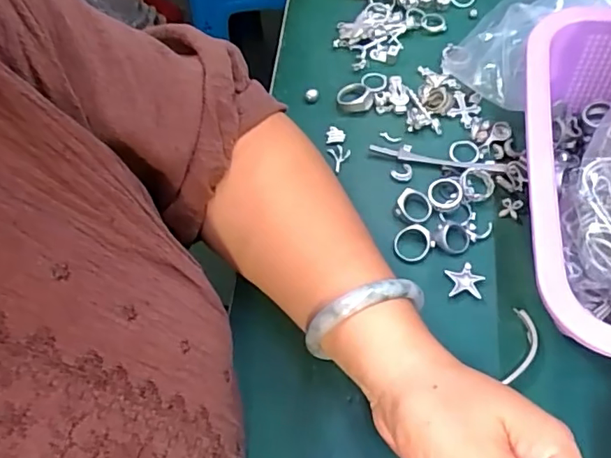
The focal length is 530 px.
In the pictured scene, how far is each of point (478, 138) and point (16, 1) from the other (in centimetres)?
30.3

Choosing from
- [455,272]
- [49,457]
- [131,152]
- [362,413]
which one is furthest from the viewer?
[455,272]

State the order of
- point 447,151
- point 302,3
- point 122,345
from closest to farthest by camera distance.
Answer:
point 122,345, point 447,151, point 302,3

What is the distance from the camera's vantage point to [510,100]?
38.1cm

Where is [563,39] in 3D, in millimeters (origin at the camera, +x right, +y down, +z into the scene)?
(165, -121, 336)

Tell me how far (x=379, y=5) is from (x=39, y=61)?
32.5 cm

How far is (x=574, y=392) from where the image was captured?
30.5 cm

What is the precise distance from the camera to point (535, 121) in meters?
0.299

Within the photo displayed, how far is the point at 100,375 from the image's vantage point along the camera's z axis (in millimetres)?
200

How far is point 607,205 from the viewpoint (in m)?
0.281

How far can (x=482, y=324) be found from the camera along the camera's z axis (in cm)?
33.0

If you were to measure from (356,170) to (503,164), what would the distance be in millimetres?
104

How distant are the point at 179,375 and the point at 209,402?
2.3 cm

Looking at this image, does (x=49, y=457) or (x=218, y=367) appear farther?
(x=218, y=367)

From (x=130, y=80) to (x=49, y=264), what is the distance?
0.097 m

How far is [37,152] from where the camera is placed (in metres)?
0.196

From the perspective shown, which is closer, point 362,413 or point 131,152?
point 131,152

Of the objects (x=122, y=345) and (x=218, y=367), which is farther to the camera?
(x=218, y=367)

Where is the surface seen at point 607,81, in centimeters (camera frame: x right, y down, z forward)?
(20.4, -10.0, 35.5)

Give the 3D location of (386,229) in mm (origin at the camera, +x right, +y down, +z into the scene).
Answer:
(55, 0, 357)

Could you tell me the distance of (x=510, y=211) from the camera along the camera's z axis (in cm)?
35.8

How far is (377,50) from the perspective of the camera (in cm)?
42.9

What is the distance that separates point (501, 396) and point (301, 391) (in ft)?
0.423
